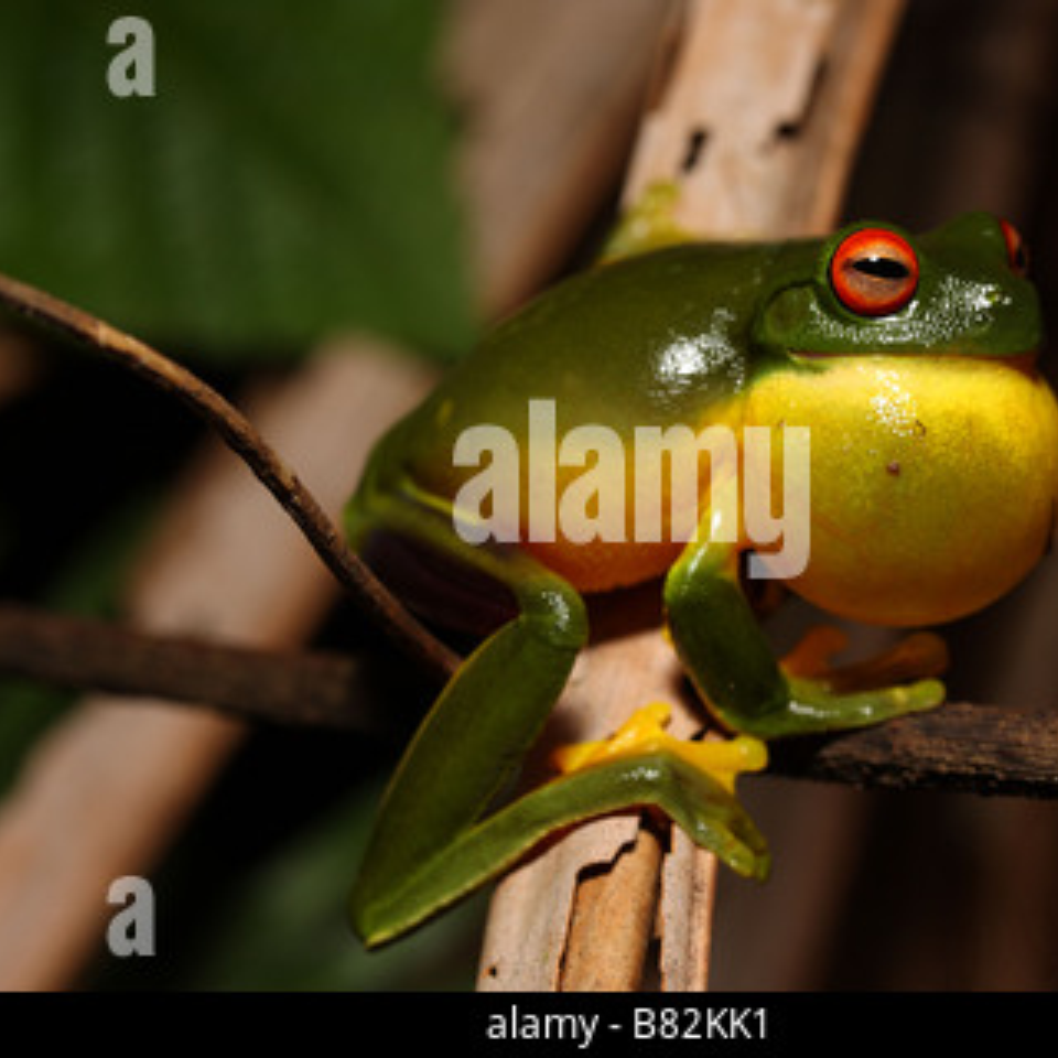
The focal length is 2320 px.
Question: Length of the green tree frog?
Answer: around 6.3 centimetres

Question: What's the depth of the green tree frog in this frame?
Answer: around 16.2 centimetres

